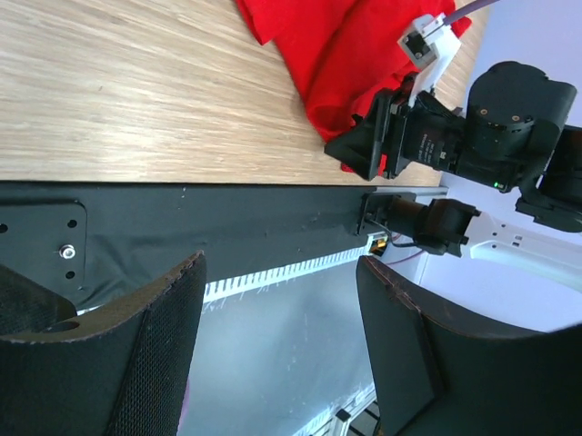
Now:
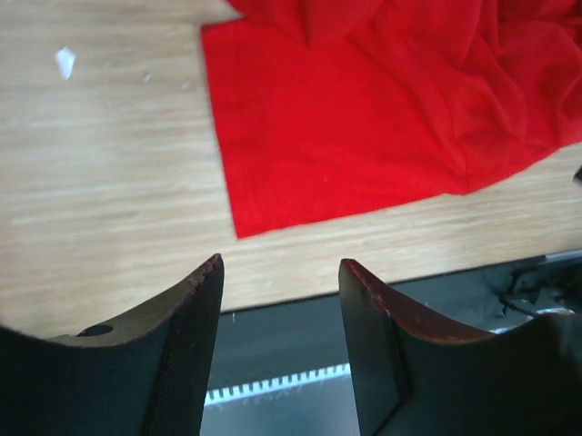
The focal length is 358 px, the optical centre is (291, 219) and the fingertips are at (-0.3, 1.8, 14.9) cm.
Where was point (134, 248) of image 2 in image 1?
[101, 64]
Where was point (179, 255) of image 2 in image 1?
[150, 94]
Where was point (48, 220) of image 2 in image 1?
out of view
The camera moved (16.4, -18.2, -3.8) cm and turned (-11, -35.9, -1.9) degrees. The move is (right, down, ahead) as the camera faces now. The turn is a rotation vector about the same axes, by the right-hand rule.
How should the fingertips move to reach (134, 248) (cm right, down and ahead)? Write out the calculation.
In image 1: (101, 64)
Lens distortion: small
Without the rotation = (101, 64) rotated by (11, 35.9, 1.9) degrees = (342, -6)
Parallax in y = -6 - 248 = -254 px
Pixels from centre = -6 - 219 = -225 px
Depth = (focal length * move down - pixels from centre * move ahead) / parallax = (358 * (-18.2) - (-225) * (-3.8)) / (-254) = (-6515.6 - 855) / (-254) = -7370.6 / (-254) = 29.0 cm
Right of the camera = (x - centre x) * depth / focal length = (134 - 291) * 29.0 / 358 = -12.7 cm
Down from the camera = (y - centre y) * depth / focal length = (248 - 219) * 29.0 / 358 = 2.3 cm
Offset = (right, down, depth) - fingertips = (-12.7, 2.3, 29.0) - (-0.3, 1.8, 14.9) = (-12.4, 0.5, 14.1) cm
Would the fingertips close on that exact spot? no
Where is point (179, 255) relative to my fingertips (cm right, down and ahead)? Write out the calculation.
In image 1: (150, 94)
Lens distortion: small
Without the rotation = (150, 94) rotated by (11, 35.9, 1.9) degrees = (387, 14)
Parallax in y = 14 - 255 = -241 px
Pixels from centre = 14 - 219 = -205 px
Depth = (focal length * move down - pixels from centre * move ahead) / parallax = (358 * (-18.2) - (-205) * (-3.8)) / (-241) = (-6515.6 - 779) / (-241) = -7294.6 / (-241) = 30.3 cm
Right of the camera = (x - centre x) * depth / focal length = (179 - 291) * 30.3 / 358 = -9.5 cm
Down from the camera = (y - centre y) * depth / focal length = (255 - 219) * 30.3 / 358 = 3.0 cm
Offset = (right, down, depth) - fingertips = (-9.5, 3.0, 30.3) - (-0.3, 1.8, 14.9) = (-9.2, 1.2, 15.4) cm
Would the fingertips close on that exact spot? no
